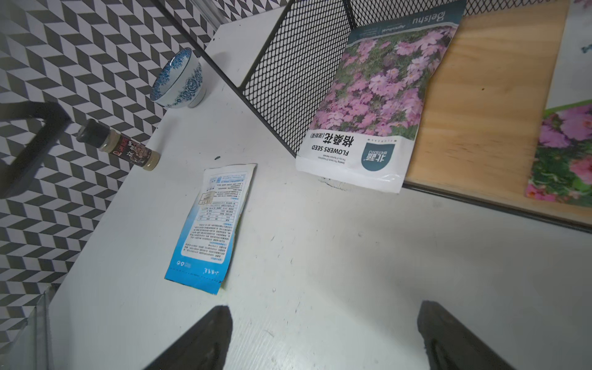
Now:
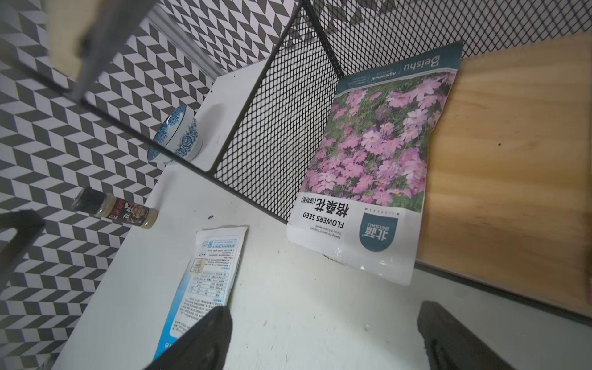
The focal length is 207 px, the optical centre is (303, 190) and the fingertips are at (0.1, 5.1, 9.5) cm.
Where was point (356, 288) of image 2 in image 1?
[353, 207]
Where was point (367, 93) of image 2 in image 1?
[378, 43]
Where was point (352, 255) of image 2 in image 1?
[353, 176]
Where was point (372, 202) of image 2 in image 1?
[374, 134]
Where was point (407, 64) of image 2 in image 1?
[416, 18]
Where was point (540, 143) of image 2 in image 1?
[514, 88]
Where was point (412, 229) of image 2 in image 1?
[405, 153]
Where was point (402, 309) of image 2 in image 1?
[390, 220]
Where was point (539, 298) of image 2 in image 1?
[491, 196]
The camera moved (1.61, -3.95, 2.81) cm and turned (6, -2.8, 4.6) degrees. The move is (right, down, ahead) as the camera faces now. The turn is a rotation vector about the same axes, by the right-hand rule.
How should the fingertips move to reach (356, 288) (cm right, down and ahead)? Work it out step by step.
Match in image 1: (353, 207)
Lens distortion: small, but non-square pixels can throw off triangulation
Estimated depth: about 15.1 cm
Right of the camera: about 3.8 cm
Down from the camera: about 6.6 cm
Offset = (right, down, depth) - fingertips = (3.8, 6.6, 15.1) - (0.1, 5.1, 9.5) = (3.7, 1.5, 5.6) cm
Between the fingers? no
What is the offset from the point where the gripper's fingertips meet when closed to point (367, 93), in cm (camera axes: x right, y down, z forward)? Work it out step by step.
Match in image 1: (378, 43)
Lens distortion: small, but non-square pixels can throw off triangulation
Estimated depth: about 20.7 cm
Right of the camera: about 6.4 cm
Down from the camera: about -9.0 cm
Offset = (right, down, depth) - fingertips = (6.4, -9.0, 20.7) - (0.1, 5.1, 9.5) = (6.3, -14.1, 11.2) cm
Between the fingers? no
